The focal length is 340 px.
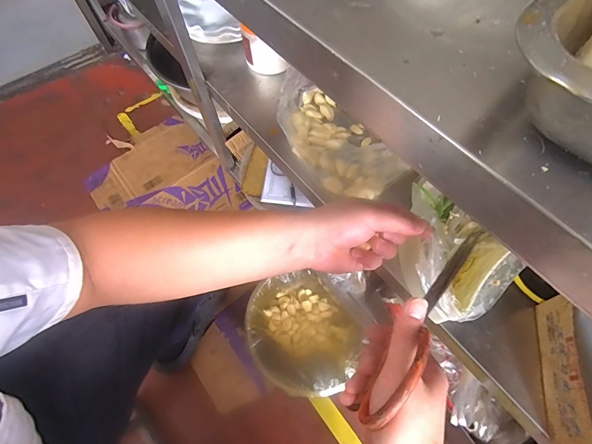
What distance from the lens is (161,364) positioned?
0.828m

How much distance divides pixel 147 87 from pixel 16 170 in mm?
511

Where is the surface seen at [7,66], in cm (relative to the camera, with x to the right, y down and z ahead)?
(-112.0, -60.5, 131.8)

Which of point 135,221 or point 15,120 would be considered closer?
point 135,221

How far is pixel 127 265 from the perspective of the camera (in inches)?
13.50

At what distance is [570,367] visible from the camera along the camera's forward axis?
0.345 metres

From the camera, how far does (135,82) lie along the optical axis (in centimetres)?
125.2

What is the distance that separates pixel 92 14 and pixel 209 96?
101.3 cm

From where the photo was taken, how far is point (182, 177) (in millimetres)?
1085

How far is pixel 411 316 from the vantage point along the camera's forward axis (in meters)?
0.282

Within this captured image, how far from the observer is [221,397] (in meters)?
0.823

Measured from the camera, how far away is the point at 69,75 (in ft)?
4.270

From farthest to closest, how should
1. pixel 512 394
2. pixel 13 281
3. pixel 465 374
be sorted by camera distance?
pixel 465 374
pixel 512 394
pixel 13 281

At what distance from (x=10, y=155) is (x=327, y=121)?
1164 mm

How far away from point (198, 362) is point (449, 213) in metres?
0.702

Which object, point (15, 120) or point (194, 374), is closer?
point (194, 374)

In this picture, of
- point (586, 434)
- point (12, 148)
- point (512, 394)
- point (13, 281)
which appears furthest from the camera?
point (12, 148)

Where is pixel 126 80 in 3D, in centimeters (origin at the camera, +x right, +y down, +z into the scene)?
(-63.3, -53.3, 126.1)

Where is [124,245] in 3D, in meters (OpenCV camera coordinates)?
(-0.175, 0.023, 0.349)

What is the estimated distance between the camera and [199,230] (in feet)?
1.181

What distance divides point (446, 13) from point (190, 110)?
0.838 metres

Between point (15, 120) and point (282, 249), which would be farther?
point (15, 120)

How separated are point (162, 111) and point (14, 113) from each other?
0.497 m
